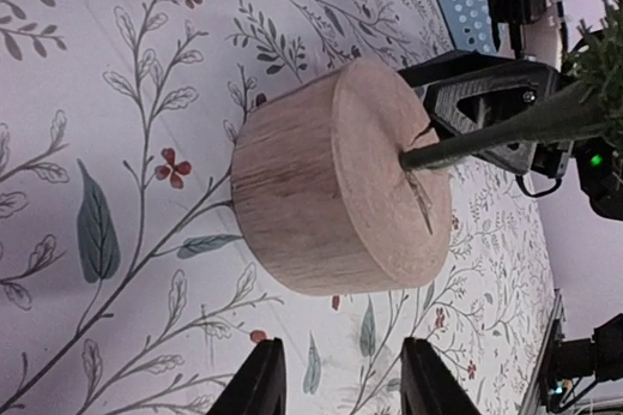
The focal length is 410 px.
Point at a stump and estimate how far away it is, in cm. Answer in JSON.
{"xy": [334, 220], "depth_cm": 12.6}
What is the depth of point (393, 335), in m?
0.210
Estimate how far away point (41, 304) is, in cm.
8.3
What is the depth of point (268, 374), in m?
0.076
